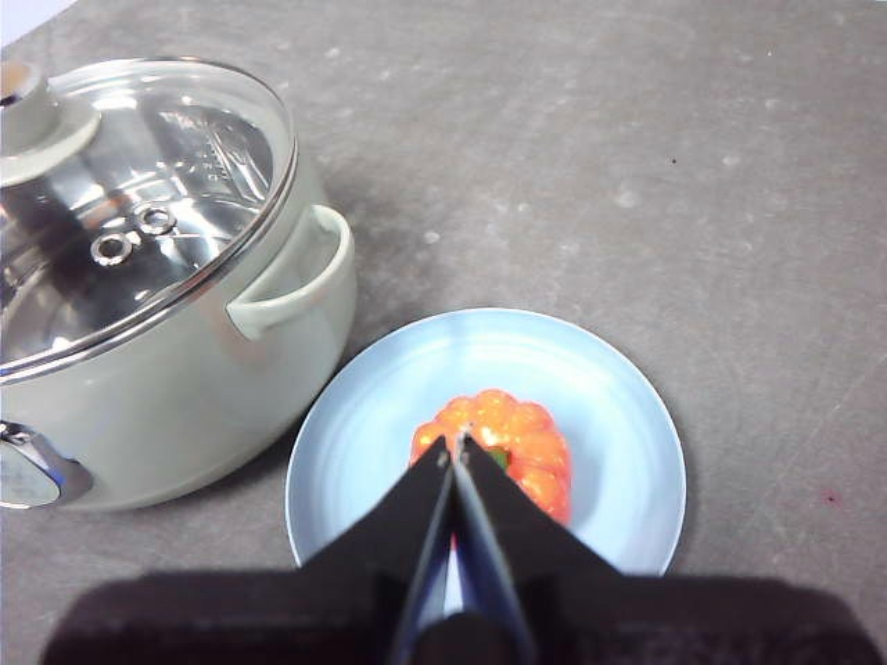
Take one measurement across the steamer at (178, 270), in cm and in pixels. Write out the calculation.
Physical size ≈ 25.2 cm
Endpoints: (178, 58), (178, 496)
Size in the image = 496 − 58 = 438 px
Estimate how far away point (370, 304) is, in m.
0.428
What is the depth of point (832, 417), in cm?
33.6
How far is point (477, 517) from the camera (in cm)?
9.5
